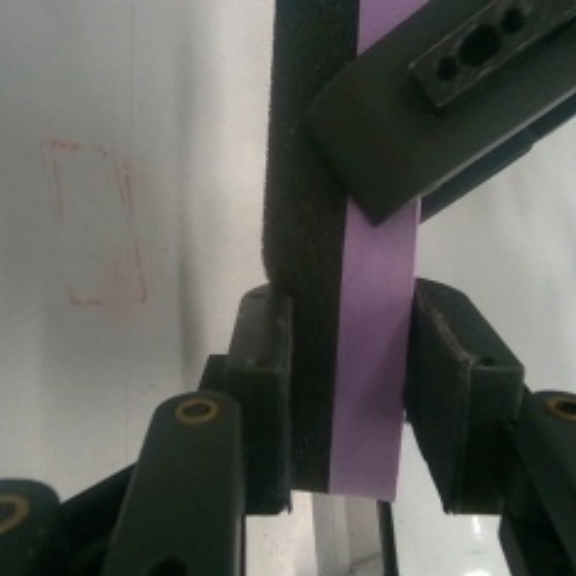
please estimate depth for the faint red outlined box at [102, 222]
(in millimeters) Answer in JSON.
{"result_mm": 148}
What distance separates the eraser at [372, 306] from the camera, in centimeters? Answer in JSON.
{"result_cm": 9.3}
